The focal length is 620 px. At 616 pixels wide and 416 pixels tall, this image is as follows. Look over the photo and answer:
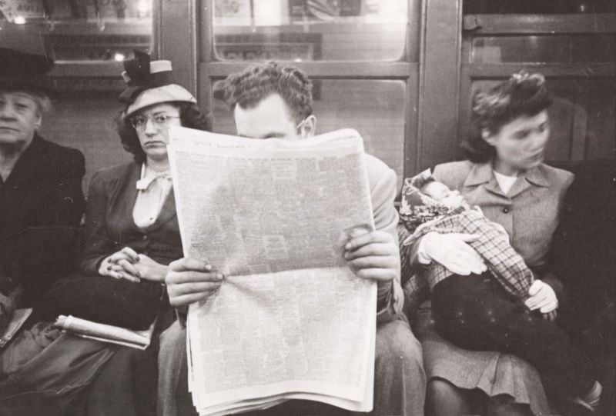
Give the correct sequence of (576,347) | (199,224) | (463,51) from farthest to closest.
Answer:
(463,51)
(576,347)
(199,224)

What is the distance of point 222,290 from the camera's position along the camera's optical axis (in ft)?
5.04

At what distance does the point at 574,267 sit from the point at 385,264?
2.81 ft

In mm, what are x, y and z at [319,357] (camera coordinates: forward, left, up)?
(1540, -28, -374)

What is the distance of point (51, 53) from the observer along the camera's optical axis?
8.41 feet

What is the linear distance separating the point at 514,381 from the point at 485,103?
3.30 ft

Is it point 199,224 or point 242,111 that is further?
point 242,111

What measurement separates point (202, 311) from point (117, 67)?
1.47 m

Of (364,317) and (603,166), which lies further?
(603,166)

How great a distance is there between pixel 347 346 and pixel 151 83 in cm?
133

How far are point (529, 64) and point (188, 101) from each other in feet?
4.54

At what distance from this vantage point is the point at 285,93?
6.04 feet

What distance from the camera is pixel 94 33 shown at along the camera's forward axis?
2.61 m

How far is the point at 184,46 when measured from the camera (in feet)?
8.33

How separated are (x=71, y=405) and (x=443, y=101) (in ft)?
5.75

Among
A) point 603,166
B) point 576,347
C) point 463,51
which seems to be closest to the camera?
point 576,347

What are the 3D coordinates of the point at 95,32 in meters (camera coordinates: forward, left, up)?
(2.61, 0.90, 0.74)

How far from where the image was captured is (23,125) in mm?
2295

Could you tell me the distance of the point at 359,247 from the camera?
4.90 feet

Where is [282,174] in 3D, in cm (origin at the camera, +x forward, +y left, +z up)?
(148, 6, 8)

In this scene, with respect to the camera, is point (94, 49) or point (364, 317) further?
point (94, 49)

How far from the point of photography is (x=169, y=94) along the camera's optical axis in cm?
229

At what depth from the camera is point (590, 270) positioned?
6.50 ft
